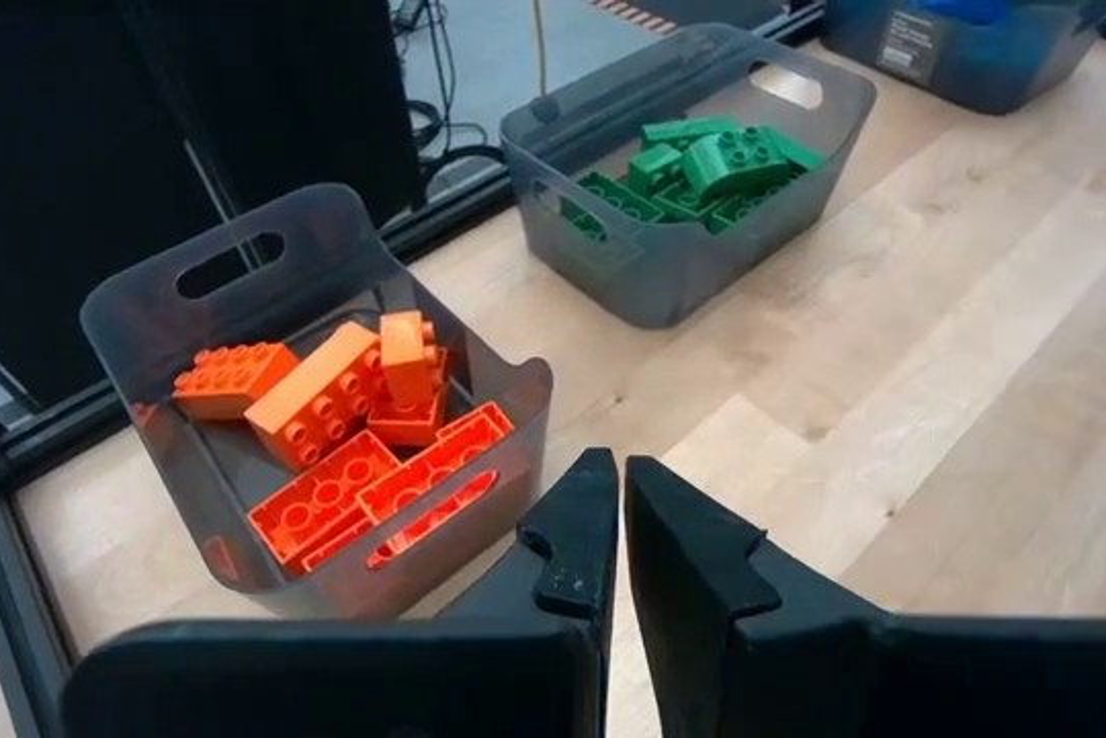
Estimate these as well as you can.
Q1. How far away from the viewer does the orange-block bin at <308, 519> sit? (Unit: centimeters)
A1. Maybe 28.4 cm.

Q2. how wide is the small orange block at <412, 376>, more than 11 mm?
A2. yep

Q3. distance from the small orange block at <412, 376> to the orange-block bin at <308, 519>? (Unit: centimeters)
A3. Somewhere around 7.7 cm.

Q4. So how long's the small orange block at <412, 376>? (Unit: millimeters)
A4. Around 43 mm long.

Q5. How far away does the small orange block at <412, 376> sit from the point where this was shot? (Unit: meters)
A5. 0.304 m, roughly.

